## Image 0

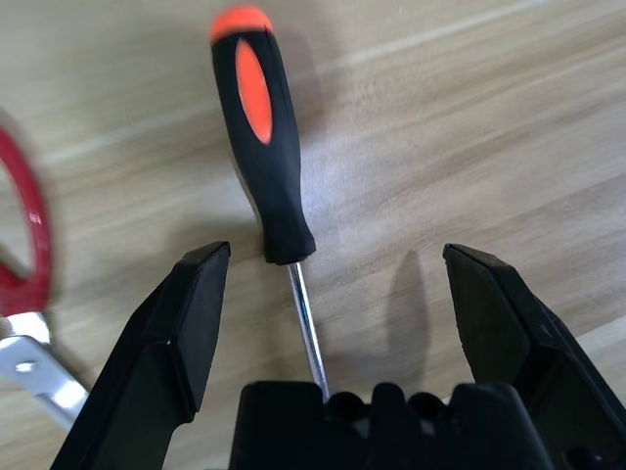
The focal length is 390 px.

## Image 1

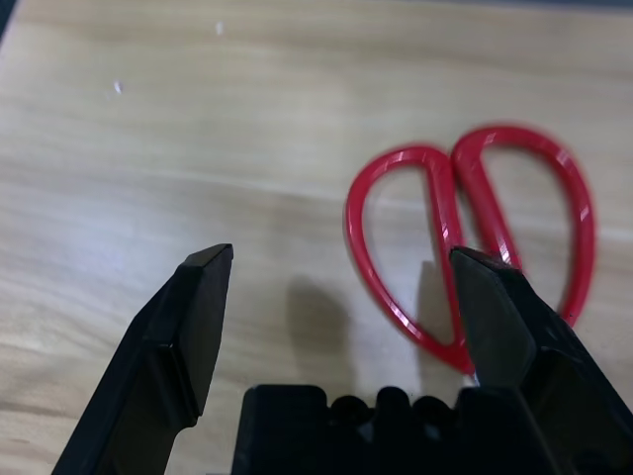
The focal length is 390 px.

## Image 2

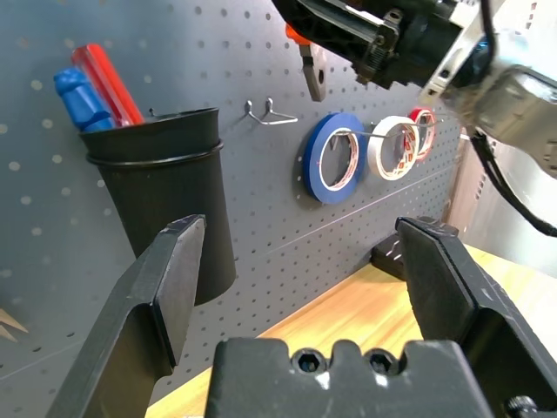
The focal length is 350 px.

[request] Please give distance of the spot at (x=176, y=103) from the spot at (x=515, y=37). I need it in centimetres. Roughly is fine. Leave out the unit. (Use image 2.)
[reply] 24
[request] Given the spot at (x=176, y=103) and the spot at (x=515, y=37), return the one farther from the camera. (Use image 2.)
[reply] spot at (x=176, y=103)
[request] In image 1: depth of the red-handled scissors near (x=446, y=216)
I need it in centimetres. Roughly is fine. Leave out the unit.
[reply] 14
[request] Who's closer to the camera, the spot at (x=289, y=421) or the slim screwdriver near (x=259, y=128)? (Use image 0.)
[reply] spot at (x=289, y=421)
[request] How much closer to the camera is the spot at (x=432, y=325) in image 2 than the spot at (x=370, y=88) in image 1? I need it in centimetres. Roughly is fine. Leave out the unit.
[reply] 6
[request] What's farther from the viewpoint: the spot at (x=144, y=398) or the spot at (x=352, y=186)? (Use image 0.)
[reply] spot at (x=352, y=186)
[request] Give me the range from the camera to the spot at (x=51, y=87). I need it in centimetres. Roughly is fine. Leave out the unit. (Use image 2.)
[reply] 22
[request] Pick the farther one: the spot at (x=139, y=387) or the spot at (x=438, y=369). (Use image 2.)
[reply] spot at (x=139, y=387)
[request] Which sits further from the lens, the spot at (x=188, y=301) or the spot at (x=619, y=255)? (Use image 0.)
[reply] spot at (x=619, y=255)
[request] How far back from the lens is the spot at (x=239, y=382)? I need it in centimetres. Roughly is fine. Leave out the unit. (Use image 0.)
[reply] 14
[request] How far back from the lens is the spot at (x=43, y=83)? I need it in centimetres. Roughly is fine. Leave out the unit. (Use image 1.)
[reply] 18
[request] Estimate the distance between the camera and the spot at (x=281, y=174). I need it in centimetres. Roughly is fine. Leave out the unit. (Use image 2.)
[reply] 39
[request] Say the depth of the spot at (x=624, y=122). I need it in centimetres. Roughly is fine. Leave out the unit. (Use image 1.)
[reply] 14
